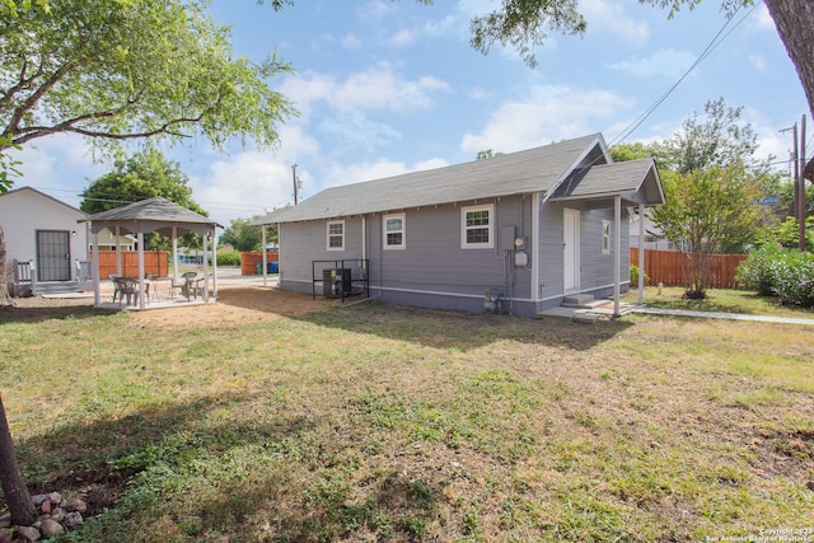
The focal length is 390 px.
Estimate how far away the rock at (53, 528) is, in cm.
217.2
